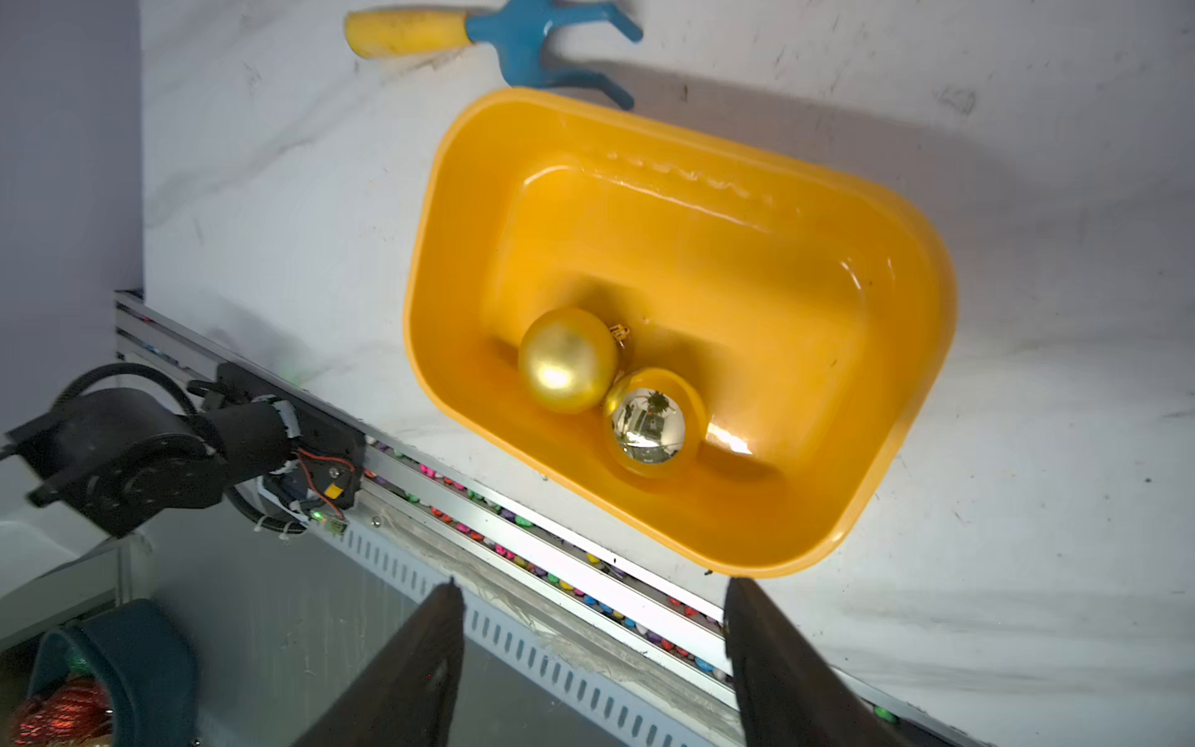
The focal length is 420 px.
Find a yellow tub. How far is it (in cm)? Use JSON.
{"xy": [906, 212], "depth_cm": 15.6}
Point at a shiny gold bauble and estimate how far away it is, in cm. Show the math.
Pixel: (648, 422)
Opposite edges: (628, 470), (676, 374)
Size in the image = sqrt((676 - 628)**2 + (470 - 374)**2) = 107 px
Physical size ~ 5.7 cm
Depth = focal length * physical size / size in the image = 420 * 5.7 / 107 = 22.4 cm
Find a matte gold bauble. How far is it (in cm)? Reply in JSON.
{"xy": [566, 358], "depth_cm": 23.9}
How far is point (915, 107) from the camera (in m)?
0.199
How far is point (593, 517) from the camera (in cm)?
29.3
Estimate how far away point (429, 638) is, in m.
0.078
